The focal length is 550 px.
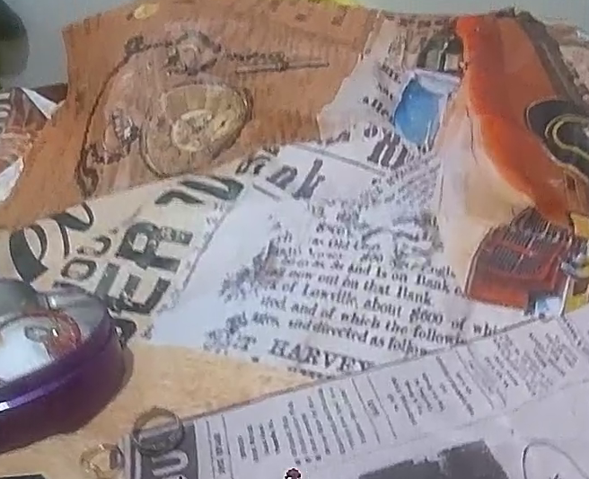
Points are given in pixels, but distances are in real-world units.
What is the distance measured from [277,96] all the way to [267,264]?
11.90 inches

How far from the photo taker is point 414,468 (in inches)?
7.51

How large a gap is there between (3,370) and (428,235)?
0.235m

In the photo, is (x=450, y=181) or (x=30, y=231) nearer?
(x=30, y=231)

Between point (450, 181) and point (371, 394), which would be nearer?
point (371, 394)

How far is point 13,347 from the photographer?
0.237 meters

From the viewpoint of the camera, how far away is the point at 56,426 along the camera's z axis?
21.5 centimetres

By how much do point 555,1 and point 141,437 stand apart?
54.85 inches

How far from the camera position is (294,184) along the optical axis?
0.401m

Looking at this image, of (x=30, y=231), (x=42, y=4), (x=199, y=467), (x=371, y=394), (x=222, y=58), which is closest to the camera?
(x=199, y=467)

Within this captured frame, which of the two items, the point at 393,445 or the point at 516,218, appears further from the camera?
the point at 516,218

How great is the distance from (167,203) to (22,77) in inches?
65.31

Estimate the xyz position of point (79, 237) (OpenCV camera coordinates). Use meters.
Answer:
(-0.152, -0.006, 0.376)

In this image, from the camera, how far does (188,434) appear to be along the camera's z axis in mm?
216

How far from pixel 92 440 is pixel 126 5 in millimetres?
650

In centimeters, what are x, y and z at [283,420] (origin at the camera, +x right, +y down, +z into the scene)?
(-0.4, 7.3, 21.8)

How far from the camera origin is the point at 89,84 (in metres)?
0.647

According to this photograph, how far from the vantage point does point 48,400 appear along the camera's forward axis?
0.684 ft

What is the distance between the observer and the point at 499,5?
1.245 m

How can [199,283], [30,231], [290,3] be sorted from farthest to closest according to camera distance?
[290,3] > [30,231] > [199,283]

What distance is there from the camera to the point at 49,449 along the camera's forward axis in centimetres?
21.0

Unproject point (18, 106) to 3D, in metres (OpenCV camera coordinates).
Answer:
(-0.535, -0.290, 0.989)

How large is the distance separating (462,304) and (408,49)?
540 mm
